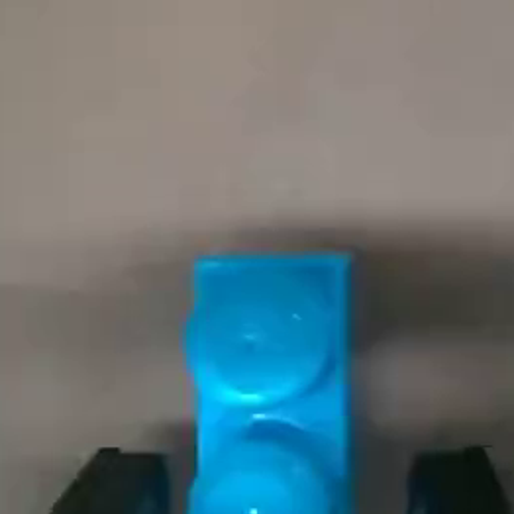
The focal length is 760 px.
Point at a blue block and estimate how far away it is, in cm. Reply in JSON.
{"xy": [267, 334], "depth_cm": 14.3}
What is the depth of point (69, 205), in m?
0.20
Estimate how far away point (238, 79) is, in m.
0.19
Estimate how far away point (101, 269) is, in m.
0.20
